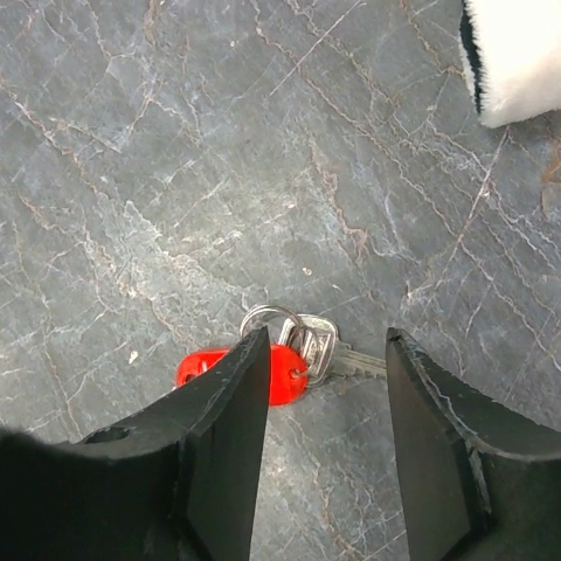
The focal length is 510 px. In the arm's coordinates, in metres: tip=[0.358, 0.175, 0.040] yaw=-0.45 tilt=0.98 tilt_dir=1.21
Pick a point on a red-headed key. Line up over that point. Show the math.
Red-headed key: pixel (289, 380)
Where the gripper would land: (339, 337)
Error right in the image ≈ -0.016 m
Error up in the image ≈ -0.015 m
Image right, in the arm's axes = (cos(yaw), sin(yaw)) = (cos(-0.45), sin(-0.45)) = (0.900, -0.435)
Image up, in the arm's axes = (-sin(yaw), cos(yaw)) = (0.435, 0.900)
Move = error right × image right + error up × image up = -0.016 × (0.900, -0.435) + (-0.015) × (0.435, 0.900) = (-0.021, -0.007) m
Target = tip + move = (0.358, 0.175) + (-0.021, -0.007) = (0.337, 0.168) m
Length of the move = √((-0.021)² + (-0.007)²) = 0.022 m
Lined up already (within 0.02 m)? 0.022 ≥ 0.02, so no
